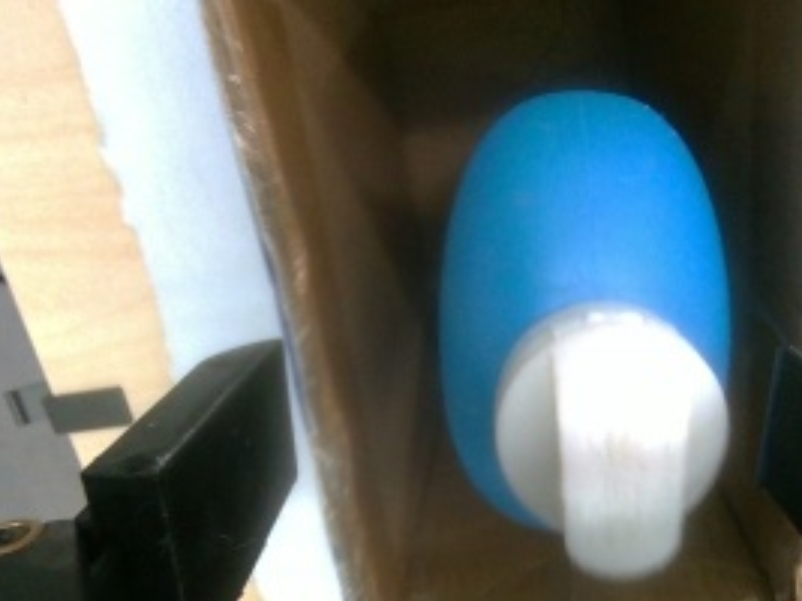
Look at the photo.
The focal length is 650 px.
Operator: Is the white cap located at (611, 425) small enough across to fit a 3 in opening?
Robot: yes
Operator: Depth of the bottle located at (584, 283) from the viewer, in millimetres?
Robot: 98 mm
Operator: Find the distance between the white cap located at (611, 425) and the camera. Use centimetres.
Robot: 8.3 cm
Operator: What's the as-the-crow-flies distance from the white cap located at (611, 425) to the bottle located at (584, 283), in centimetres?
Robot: 2.5 cm
